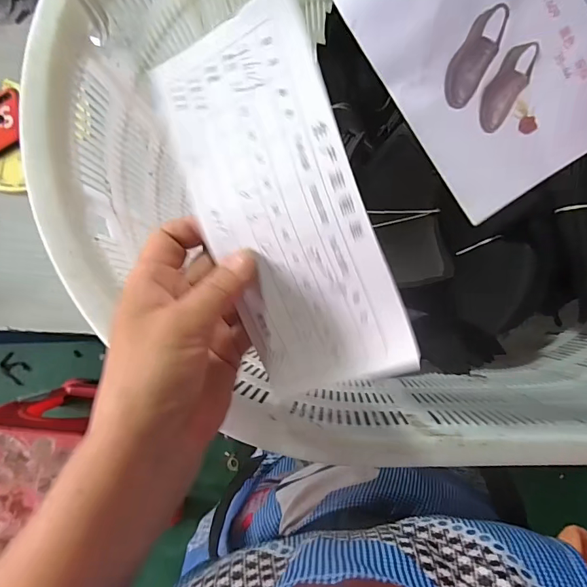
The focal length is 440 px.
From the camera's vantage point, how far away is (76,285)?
0.979ft

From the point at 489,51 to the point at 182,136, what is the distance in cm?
16.8

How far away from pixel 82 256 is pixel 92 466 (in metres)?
0.145

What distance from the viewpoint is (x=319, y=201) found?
0.231 meters

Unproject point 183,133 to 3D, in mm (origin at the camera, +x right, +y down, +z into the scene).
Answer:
(-62, -90, 266)

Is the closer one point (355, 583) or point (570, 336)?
point (355, 583)

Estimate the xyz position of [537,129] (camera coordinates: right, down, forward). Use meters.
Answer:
(0.124, -0.081, 0.219)

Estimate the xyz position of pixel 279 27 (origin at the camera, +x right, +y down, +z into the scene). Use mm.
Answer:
(-5, -135, 237)

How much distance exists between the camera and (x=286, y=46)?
23.6cm

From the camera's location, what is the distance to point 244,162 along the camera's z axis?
0.816ft

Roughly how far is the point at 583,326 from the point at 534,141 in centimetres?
39.8

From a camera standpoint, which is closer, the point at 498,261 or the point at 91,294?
the point at 91,294

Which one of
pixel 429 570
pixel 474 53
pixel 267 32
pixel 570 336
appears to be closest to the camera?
pixel 429 570

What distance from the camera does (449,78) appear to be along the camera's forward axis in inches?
8.77

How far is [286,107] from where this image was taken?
23.8 cm

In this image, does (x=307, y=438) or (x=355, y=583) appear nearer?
(x=355, y=583)

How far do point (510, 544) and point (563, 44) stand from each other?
0.243m

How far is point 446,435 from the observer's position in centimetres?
28.1

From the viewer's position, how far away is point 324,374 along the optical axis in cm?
25.1

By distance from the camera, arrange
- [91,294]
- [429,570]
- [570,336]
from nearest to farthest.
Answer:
[429,570]
[91,294]
[570,336]

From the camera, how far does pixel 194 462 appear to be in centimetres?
23.8

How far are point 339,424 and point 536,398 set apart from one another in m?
0.191

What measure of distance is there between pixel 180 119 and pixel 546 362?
456 mm
